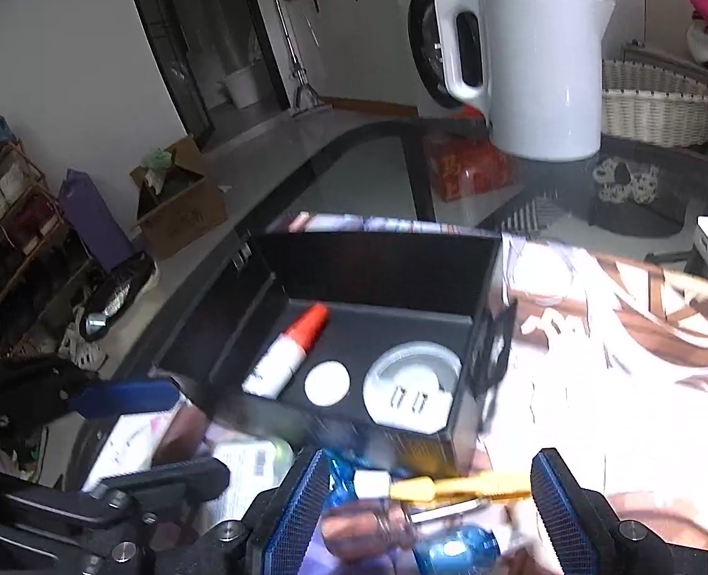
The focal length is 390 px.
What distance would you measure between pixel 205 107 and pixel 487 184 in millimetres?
2938

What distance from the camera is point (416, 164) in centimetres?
45.6

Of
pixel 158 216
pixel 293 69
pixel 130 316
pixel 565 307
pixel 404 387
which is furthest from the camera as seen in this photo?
pixel 293 69

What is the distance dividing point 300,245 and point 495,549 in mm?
218

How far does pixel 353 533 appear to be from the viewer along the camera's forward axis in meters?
0.151

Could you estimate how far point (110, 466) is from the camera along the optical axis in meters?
0.257

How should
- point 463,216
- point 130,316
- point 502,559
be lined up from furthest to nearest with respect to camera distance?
point 130,316 > point 463,216 > point 502,559

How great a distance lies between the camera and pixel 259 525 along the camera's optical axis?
2.97 inches

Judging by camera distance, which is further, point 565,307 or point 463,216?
point 463,216

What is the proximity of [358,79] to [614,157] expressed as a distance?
192.0 cm

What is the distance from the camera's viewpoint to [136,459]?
254 millimetres

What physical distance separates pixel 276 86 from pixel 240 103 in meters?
1.182

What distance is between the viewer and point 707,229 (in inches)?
8.91

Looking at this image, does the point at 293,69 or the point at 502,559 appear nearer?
the point at 502,559

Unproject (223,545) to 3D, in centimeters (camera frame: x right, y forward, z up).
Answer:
(-3.2, 6.8, -5.4)

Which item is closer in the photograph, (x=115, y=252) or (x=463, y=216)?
(x=463, y=216)

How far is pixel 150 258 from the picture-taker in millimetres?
853

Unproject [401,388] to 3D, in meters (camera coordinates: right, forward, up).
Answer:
(0.026, 0.206, -0.056)

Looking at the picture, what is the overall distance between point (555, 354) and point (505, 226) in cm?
14.6

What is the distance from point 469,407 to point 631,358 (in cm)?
12.8

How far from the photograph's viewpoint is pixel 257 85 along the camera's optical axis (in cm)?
316.2

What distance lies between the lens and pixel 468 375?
144 millimetres

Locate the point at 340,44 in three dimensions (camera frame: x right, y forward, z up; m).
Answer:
(-0.146, 1.875, 1.386)
